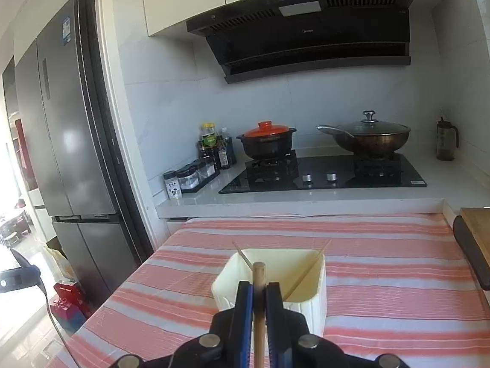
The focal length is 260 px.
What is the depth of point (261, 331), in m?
0.118
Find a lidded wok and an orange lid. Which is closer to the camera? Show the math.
Lidded wok: at (368, 135), depth ≈ 79.9 cm
Orange lid: at (266, 130), depth ≈ 101.4 cm
Comparison: 79.9 < 101.4
Closer to the camera: lidded wok
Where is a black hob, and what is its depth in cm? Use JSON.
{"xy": [324, 177], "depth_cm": 94.8}
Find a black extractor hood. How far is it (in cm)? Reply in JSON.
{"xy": [307, 32], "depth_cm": 88.2}
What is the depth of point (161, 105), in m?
1.012
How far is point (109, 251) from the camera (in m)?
1.181
